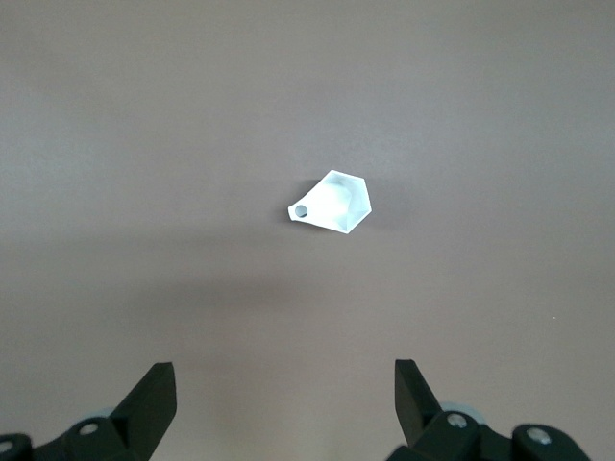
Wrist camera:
Q1. Point to the brown worktop, then give the depth in meters. Don't guess: give 'n/a' if it isn't shown.
A1. x=145, y=126, 0.576 m

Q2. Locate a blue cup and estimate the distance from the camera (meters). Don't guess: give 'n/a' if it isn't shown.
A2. n/a

Q3. Give me the depth of the surface at x=480, y=394. In meters, please. Reply in plain English.
A3. The camera is separated from the surface at x=480, y=394 by 0.636 m.

